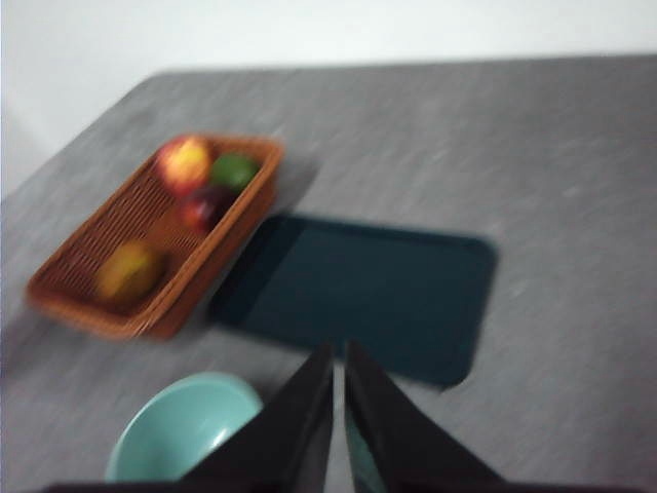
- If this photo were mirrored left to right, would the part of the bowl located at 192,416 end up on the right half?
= yes
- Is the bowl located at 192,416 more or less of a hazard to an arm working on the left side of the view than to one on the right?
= more
